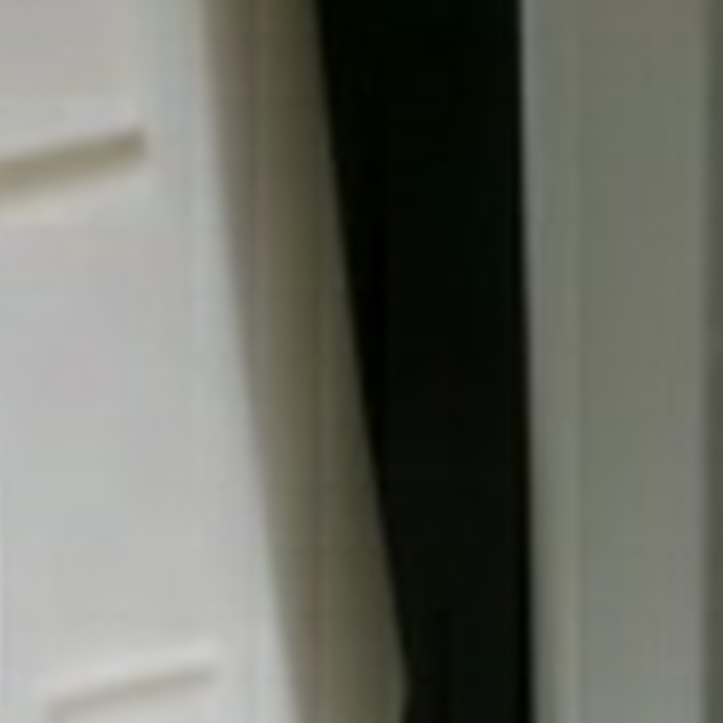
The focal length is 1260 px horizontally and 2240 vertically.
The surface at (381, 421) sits 0.11 m from the camera.
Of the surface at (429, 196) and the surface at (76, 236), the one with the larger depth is the surface at (429, 196).
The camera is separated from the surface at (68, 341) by 0.08 m.
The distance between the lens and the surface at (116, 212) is 0.08 m.
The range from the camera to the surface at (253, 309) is 0.08 m.
